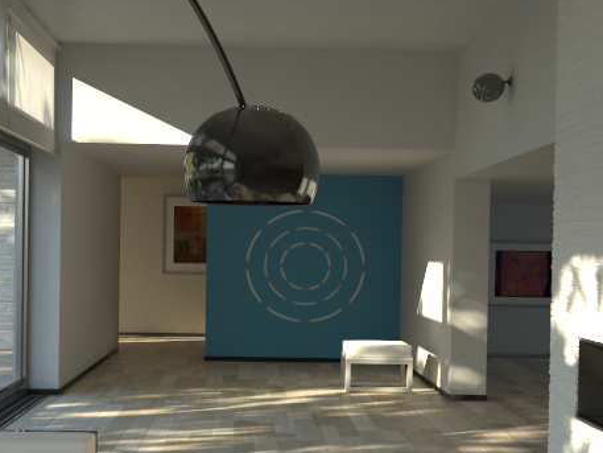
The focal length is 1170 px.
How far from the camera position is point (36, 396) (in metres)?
10.1

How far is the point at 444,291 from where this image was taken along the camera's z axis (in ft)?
35.1

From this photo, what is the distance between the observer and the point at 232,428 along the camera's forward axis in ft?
27.5

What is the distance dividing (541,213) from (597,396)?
9316 millimetres

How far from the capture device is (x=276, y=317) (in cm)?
1364

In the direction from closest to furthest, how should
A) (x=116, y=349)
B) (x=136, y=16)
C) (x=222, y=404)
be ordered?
(x=136, y=16), (x=222, y=404), (x=116, y=349)

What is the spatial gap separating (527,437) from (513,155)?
1.99m

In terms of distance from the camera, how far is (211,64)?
1023 cm

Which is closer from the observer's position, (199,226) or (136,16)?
(136,16)

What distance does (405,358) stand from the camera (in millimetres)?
10764

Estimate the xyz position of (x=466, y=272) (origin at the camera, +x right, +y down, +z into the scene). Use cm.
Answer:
(145, 41, 1029)

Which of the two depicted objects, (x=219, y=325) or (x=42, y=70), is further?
(x=219, y=325)

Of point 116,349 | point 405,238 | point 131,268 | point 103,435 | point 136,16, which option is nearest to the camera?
point 103,435

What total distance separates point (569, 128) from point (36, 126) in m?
4.73

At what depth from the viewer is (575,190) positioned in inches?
233

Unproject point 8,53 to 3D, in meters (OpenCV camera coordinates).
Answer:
(-2.04, -1.20, 8.16)

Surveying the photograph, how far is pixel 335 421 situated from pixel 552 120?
3.03 meters

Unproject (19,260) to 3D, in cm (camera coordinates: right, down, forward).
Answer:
(-239, 29, 987)

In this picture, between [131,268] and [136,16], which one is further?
[131,268]

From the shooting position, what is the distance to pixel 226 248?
1363 centimetres

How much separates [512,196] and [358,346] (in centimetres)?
330

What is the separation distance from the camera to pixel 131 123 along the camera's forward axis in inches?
401

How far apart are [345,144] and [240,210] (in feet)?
11.8
